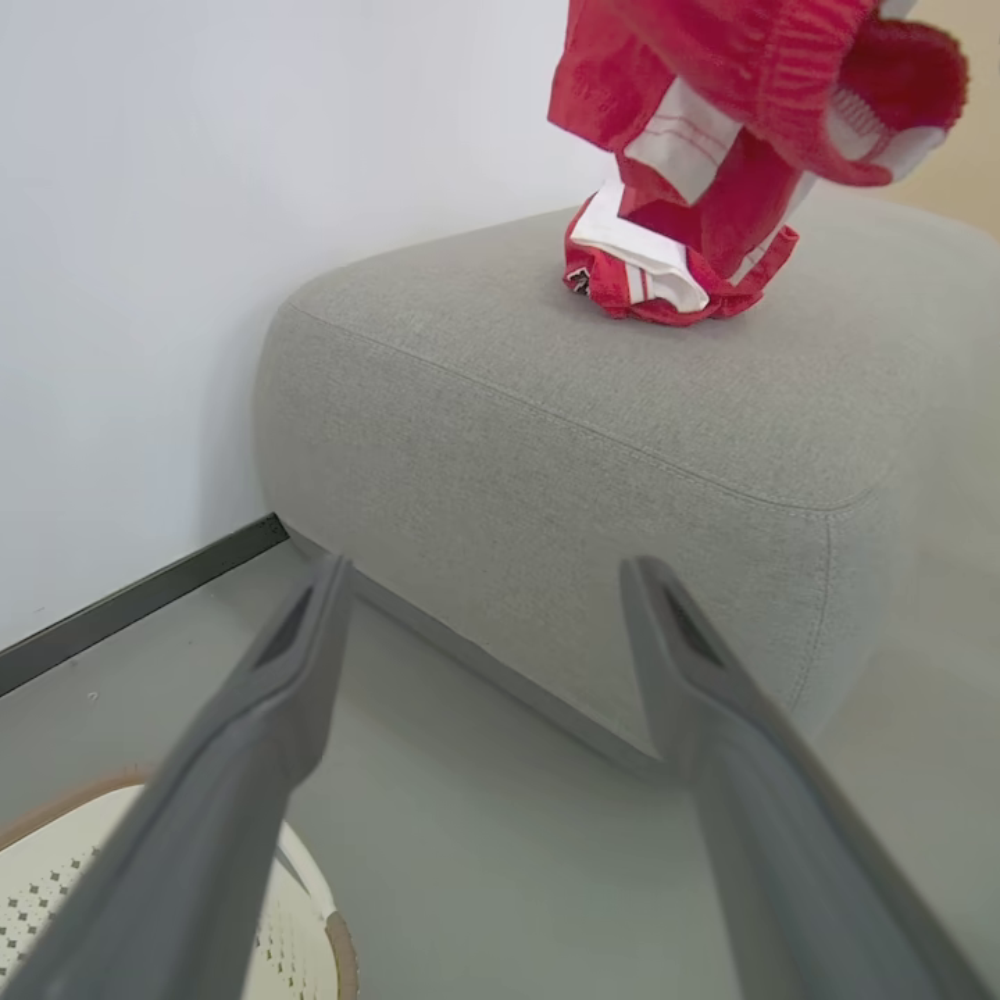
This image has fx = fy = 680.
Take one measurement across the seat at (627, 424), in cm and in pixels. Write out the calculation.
True size ≈ 49.8 cm
Opposite edges: (301, 290), (905, 539)
Size in pixels = √((905 - 301)² + (539 - 290)²) = 653 px
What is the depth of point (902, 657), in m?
0.75
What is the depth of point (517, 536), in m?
0.47
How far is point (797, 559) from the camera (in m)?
0.39
